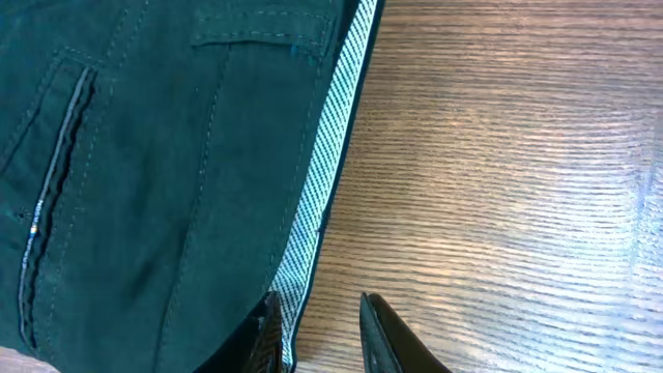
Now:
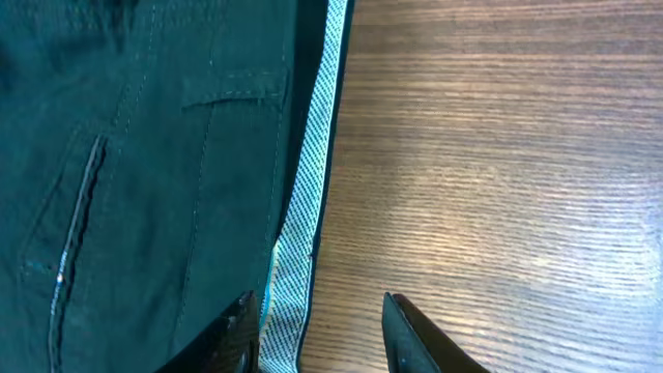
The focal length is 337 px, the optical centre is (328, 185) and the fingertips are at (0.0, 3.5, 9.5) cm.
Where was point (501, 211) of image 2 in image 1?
[480, 156]
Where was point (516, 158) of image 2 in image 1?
[496, 98]
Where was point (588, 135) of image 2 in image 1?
[572, 71]
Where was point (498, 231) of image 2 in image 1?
[476, 177]
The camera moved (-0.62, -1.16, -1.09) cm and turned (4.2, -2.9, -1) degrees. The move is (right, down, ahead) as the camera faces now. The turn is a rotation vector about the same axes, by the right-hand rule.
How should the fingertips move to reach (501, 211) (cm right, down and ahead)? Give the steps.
In image 1: (480, 156)
Lens distortion: small
Without the rotation = (480, 156) rotated by (-4.2, 2.9, 1) degrees = (501, 183)
Disparity in y = 183 - 211 = -28 px
Pixels from centre = 183 - 185 = -2 px
Depth = (focal length × move down - pixels from centre × move ahead) / disparity = (337 × (-1.16) - (-2) × (-1.09)) / (-28) = (-390.92 - 2.18) / (-28) = -393.1 / (-28) = 14.0 cm
Right of the camera = (x - centre x) × depth / focal length = (501 - 328) × 14.0 / 337 = 7.2 cm
Down from the camera = (y - centre y) × depth / focal length = (211 - 185) × 14.0 / 337 = 1.1 cm
From the fingertips = (right, down, depth) - fingertips = (7.2, 1.1, 14.0) - (0.0, 3.5, 9.5) = (7.2, -2.4, 4.5) cm
Between the fingers? no
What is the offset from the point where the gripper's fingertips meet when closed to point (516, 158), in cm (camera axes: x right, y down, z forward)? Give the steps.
In image 1: (496, 98)
Lens distortion: small
Without the rotation = (496, 98) rotated by (-4.2, 2.9, 1) degrees = (516, 125)
Disparity in y = 125 - 158 = -33 px
Pixels from centre = 125 - 185 = -60 px
Depth = (focal length × move down - pixels from centre × move ahead) / disparity = (337 × (-1.16) - (-60) × (-1.09)) / (-33) = (-390.92 - 65.4) / (-33) = -456.32 / (-33) = 13.8 cm
Right of the camera = (x - centre x) × depth / focal length = (516 - 328) × 13.8 / 337 = 7.7 cm
Down from the camera = (y - centre y) × depth / focal length = (158 - 185) × 13.8 / 337 = -1.1 cm
From the fingertips = (right, down, depth) - fingertips = (7.7, -1.1, 13.8) - (0.0, 3.5, 9.5) = (7.7, -4.6, 4.3) cm
Between the fingers? no
